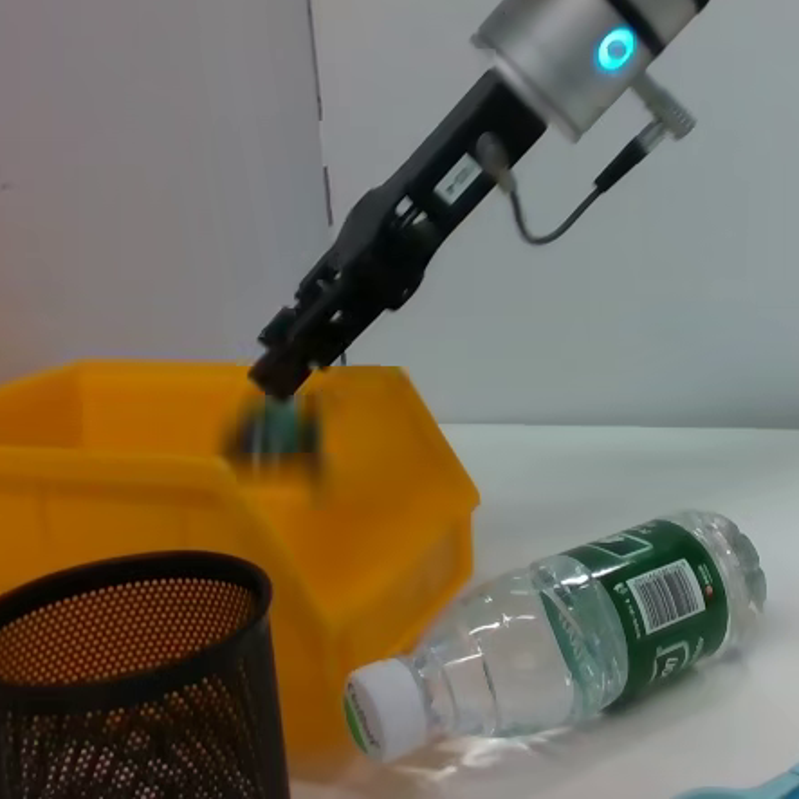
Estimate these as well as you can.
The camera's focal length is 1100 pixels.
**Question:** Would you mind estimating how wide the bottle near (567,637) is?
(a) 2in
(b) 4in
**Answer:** (a)

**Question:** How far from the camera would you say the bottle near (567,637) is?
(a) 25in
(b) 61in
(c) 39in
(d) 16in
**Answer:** (d)

